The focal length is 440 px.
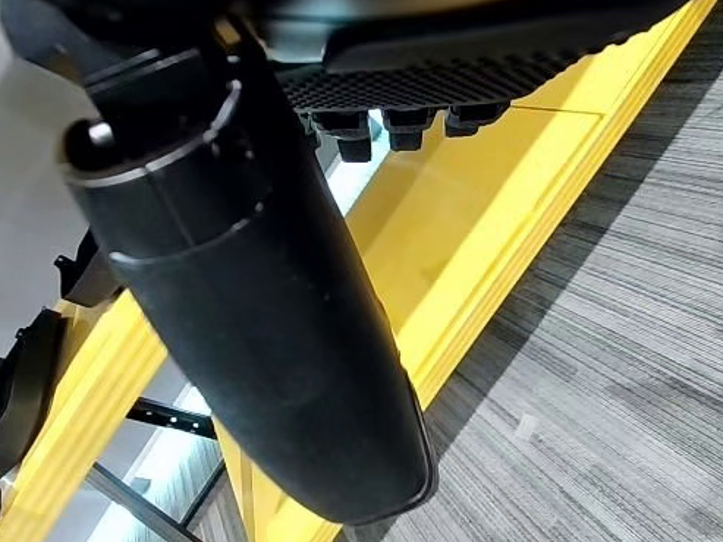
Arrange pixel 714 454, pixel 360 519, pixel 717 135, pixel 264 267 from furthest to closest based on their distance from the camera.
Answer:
pixel 717 135 → pixel 714 454 → pixel 360 519 → pixel 264 267

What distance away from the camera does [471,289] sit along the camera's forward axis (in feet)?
2.008

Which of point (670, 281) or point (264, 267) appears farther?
point (670, 281)

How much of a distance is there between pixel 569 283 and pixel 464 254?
0.253m

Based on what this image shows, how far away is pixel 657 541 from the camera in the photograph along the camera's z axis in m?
0.547

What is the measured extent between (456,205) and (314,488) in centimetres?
66.2

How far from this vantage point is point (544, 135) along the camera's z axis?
65.0 cm

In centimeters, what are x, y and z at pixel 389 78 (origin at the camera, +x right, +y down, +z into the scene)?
(0.4, -3.1, 7.0)

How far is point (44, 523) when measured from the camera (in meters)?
0.460

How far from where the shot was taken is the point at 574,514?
2.032 ft

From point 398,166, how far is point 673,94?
0.508 m

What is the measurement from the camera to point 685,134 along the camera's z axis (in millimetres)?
744

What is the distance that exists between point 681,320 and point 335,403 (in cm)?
72.1

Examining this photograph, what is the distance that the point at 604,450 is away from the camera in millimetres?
628

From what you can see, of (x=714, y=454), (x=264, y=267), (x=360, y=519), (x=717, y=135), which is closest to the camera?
(x=264, y=267)

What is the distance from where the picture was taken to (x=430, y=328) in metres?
0.631

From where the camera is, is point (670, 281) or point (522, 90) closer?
point (522, 90)

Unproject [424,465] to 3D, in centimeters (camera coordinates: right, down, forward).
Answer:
(1.5, 4.5, 10.3)

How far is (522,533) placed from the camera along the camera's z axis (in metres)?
0.653

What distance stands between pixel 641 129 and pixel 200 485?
1338 mm

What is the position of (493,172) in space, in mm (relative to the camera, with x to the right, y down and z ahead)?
(207, -157, 689)

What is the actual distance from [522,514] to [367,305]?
28.51 inches

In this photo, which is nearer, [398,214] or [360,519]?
[360,519]
